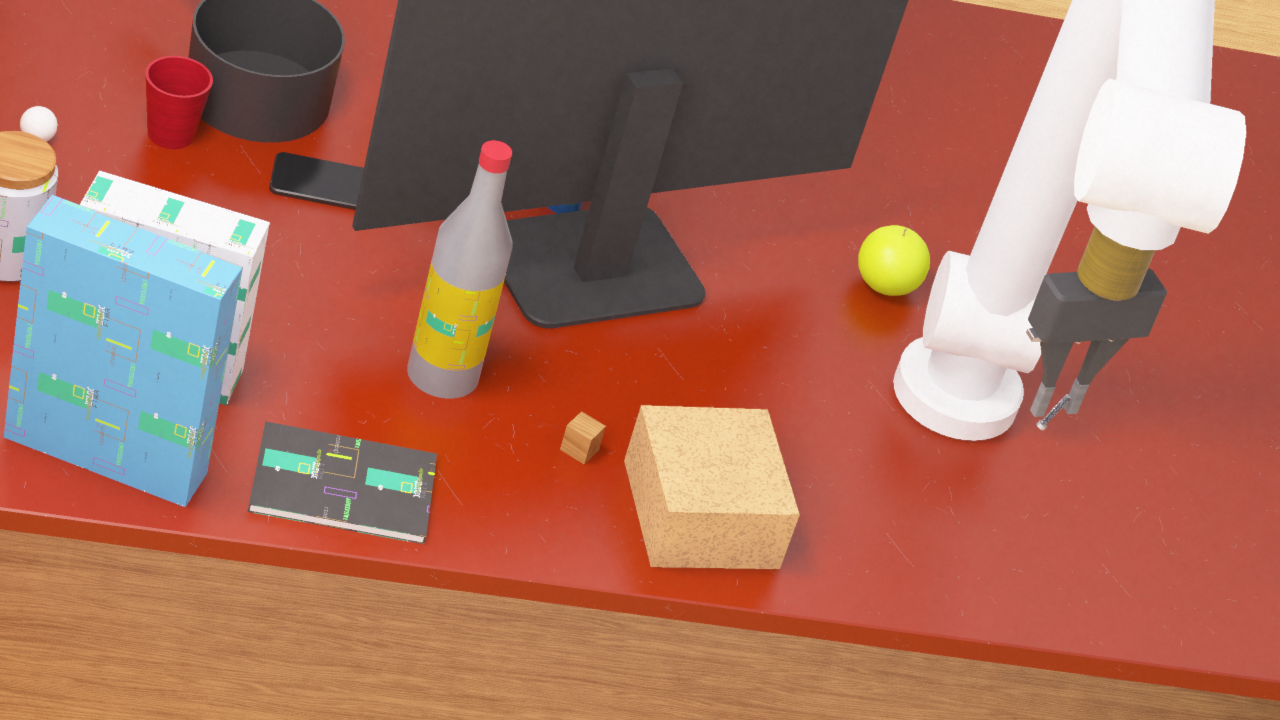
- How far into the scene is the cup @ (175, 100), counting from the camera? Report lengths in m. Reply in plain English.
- Roughly 3.19 metres from the viewpoint.
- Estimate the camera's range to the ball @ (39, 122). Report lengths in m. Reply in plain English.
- Maybe 3.18 metres.
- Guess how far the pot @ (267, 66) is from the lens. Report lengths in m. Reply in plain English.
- Looks like 3.39 metres.
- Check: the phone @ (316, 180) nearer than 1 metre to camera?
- No
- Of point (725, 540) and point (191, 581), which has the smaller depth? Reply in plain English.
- Pretty sure it's point (725, 540).
